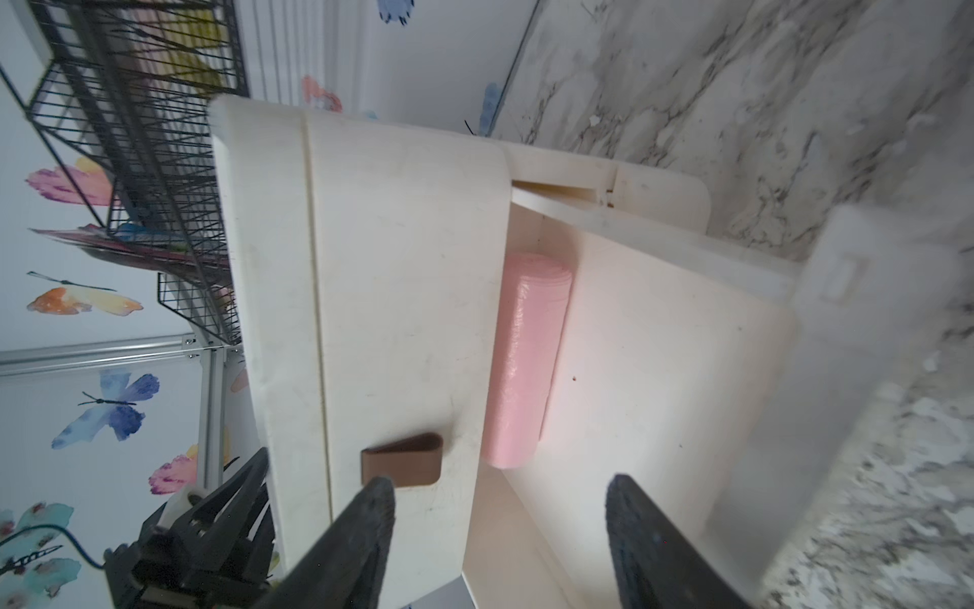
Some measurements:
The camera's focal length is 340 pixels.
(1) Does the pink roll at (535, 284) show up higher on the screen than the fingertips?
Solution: yes
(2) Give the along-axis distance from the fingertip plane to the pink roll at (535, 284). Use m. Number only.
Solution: 0.112
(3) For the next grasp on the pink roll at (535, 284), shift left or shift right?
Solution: right
